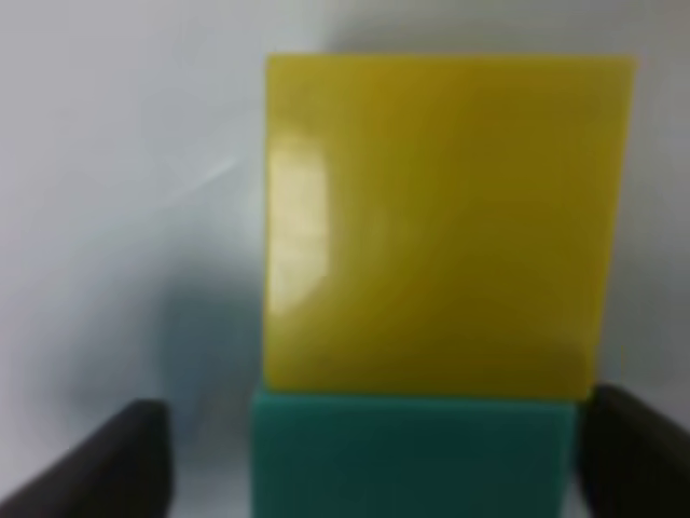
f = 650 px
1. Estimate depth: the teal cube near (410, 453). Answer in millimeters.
97
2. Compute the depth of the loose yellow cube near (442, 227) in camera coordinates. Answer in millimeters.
91
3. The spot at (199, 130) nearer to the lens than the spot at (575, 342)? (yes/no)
No.
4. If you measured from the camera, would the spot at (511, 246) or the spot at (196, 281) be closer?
spot at (511, 246)
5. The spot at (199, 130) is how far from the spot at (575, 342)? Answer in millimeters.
75
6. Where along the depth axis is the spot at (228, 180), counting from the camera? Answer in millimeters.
124
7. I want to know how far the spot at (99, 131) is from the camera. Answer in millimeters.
123
